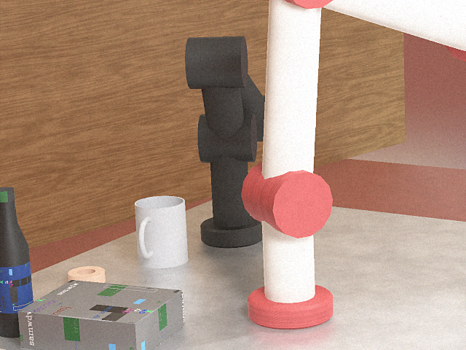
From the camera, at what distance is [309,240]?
2.048m

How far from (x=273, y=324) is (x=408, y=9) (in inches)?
20.70

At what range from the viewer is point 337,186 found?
21.512 ft

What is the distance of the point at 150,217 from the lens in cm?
236.1

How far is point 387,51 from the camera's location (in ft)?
23.900

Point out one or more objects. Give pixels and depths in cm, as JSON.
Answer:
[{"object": "mug", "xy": [161, 232], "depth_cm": 236.4}]

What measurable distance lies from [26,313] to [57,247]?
12.296 ft

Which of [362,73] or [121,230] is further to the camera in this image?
[362,73]

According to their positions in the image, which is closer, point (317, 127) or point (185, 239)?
point (185, 239)

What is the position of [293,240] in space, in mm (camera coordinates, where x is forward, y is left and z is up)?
(2029, -93, -100)

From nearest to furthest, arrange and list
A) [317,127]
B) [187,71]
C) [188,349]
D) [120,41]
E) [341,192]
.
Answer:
[188,349] < [187,71] < [120,41] < [341,192] < [317,127]

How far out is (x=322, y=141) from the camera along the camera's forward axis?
22.946 ft

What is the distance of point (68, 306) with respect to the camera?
2009 millimetres

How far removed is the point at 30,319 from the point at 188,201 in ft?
14.332

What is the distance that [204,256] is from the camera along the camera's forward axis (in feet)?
8.008

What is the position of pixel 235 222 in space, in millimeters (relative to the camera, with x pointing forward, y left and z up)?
(2496, -5, -89)

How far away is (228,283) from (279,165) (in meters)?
0.345

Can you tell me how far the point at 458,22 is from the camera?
2.040m
